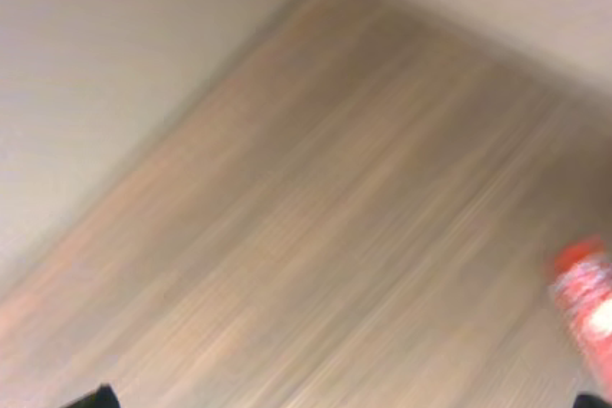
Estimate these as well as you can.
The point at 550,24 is 1 inch above the work surface.
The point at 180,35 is 2 inches above the work surface.
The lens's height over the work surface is 13 inches.
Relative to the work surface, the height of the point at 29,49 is 5 inches.
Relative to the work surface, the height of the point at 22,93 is 4 inches.
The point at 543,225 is 0 inches above the work surface.
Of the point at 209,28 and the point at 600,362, the point at 209,28 is higher.
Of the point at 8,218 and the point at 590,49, the point at 590,49 is lower.
